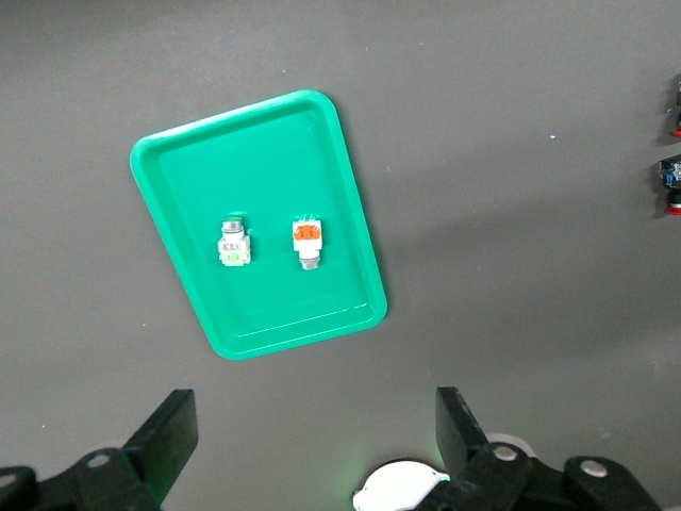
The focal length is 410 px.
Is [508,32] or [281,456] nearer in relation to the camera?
[508,32]

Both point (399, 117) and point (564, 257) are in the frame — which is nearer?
point (399, 117)

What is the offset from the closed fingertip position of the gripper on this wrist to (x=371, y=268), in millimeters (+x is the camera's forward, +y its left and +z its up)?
(403, -49, 50)

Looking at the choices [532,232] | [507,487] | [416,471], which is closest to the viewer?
[507,487]

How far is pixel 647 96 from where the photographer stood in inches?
20.31

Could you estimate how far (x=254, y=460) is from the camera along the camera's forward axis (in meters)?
0.720

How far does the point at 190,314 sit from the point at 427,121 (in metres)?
0.432

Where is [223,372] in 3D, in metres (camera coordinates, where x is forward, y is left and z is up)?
(0.653, 0.190, -0.178)

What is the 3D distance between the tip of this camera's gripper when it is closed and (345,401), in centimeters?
54.2

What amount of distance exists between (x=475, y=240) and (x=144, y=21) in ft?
1.635

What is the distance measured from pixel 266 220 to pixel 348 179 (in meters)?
0.130

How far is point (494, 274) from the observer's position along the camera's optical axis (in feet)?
1.970

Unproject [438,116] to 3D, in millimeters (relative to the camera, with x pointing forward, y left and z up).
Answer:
(521, -121, 182)

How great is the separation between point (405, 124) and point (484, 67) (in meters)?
0.115

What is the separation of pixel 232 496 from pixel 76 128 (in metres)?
0.659

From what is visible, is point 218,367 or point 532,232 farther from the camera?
point 218,367

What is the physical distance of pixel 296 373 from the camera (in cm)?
65.6

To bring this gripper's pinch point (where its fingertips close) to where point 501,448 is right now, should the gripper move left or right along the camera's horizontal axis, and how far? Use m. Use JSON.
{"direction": "right", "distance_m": 0.051}

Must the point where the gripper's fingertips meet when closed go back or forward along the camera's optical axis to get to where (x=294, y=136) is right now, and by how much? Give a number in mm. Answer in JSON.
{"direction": "forward", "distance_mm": 361}

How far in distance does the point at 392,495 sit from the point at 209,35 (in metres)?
0.725

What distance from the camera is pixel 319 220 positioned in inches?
21.74

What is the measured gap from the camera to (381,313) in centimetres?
59.3

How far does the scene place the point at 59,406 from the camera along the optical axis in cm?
67.2

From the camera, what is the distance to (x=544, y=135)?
53.1cm

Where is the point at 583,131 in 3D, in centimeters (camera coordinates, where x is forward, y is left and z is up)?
(53.0, -31.1, 16.7)

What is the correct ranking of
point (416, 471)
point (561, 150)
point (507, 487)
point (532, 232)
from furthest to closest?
point (416, 471), point (532, 232), point (561, 150), point (507, 487)

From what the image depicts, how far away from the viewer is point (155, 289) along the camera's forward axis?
60.0cm
